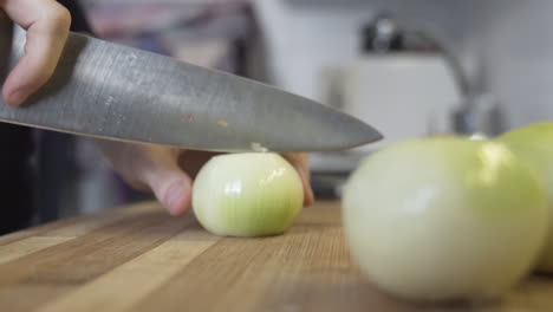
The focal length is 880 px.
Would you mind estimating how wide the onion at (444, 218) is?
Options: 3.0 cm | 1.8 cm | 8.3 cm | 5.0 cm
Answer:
8.3 cm
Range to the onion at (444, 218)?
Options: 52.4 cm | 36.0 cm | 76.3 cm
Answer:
36.0 cm
